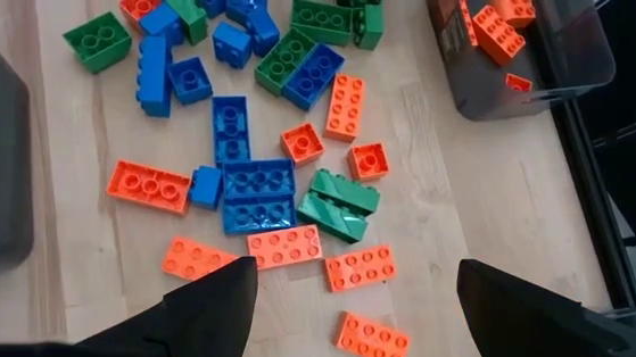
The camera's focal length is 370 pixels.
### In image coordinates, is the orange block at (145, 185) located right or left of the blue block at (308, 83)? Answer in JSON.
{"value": "left"}

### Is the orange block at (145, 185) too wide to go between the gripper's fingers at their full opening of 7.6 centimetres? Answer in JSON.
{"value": false}

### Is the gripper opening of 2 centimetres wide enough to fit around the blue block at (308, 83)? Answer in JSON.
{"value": false}

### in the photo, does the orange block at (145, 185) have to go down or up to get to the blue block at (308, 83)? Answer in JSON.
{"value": "up"}

